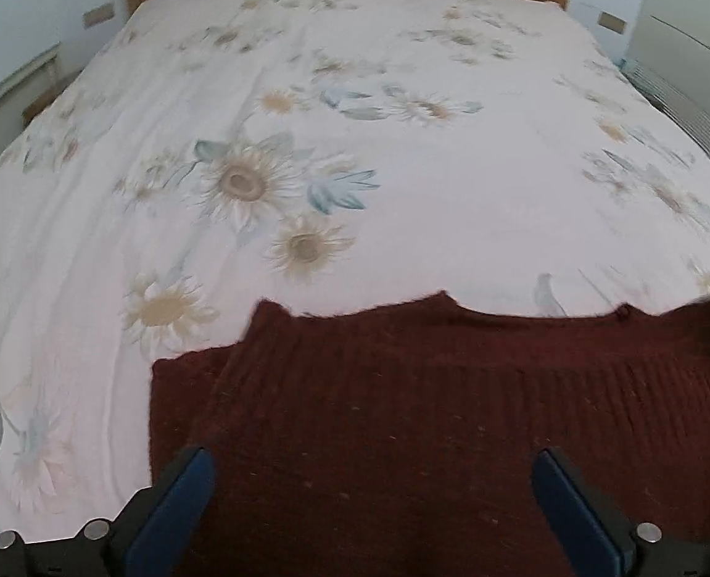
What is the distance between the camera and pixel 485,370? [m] 0.222 m
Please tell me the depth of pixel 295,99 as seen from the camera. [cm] 48.7 cm
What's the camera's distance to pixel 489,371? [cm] 22.2 cm
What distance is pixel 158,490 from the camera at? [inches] 2.9 in
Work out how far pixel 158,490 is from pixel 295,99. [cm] 52.2 cm
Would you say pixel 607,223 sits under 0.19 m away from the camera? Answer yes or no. no
